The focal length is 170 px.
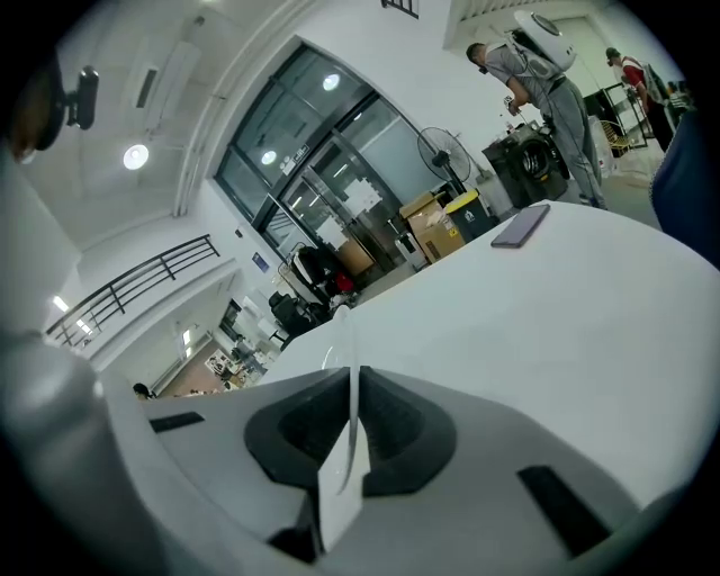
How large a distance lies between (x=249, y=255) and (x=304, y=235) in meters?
1.47

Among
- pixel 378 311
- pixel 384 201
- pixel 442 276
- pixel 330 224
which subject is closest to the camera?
pixel 442 276

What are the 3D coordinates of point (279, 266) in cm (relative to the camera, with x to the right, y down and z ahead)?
(-170.0, -40.0, 343.8)

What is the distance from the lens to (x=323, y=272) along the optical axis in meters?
2.88

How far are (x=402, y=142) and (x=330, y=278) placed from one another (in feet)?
8.17

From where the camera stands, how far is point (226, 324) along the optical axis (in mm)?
5124

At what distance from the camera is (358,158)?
2.32 meters

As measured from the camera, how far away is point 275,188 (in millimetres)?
2826

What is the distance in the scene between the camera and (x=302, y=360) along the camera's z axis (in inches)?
21.88

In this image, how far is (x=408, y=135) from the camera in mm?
2008

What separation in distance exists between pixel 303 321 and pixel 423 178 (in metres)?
2.93

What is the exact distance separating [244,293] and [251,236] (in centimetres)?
176.9

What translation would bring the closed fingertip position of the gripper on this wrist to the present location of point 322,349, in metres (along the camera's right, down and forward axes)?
(-0.111, 0.156, 0.417)

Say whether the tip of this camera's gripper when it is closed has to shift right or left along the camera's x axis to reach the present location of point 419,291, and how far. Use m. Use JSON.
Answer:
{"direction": "right", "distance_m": 0.150}

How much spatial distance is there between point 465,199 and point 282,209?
3.06 meters

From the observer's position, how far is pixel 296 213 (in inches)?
120.46

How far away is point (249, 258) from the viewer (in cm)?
348.2

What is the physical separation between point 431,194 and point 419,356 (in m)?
2.28

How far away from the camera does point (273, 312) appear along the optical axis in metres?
2.71

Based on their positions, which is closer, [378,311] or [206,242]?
[378,311]

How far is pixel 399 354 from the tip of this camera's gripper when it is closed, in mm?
193

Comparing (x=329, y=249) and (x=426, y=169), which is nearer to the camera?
(x=426, y=169)

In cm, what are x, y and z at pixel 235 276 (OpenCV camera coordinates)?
(-326.9, -22.6, 393.6)

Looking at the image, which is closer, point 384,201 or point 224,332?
point 384,201

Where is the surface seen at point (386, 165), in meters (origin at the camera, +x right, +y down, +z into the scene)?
(0.429, -1.857, 2.324)

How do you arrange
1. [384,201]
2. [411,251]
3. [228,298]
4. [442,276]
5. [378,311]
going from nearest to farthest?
[442,276] < [378,311] < [411,251] < [384,201] < [228,298]

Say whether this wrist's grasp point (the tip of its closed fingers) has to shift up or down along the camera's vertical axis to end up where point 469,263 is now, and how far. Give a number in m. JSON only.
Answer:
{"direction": "up", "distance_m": 0.097}
